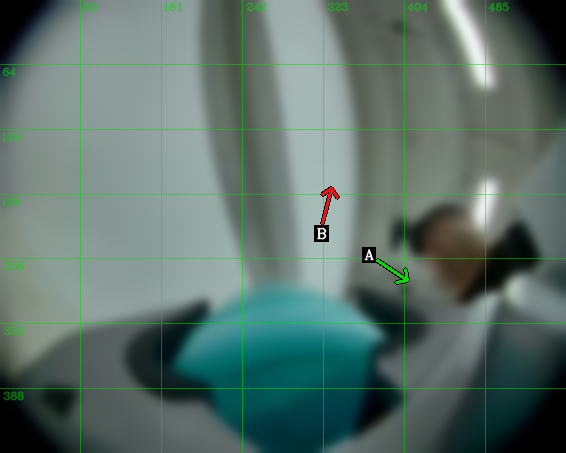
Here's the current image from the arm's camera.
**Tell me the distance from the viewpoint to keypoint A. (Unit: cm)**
Approximately 174.2 cm

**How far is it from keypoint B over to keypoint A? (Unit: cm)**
Approximately 231.0 cm

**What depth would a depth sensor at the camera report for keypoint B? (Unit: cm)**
Approximately 72.2 cm

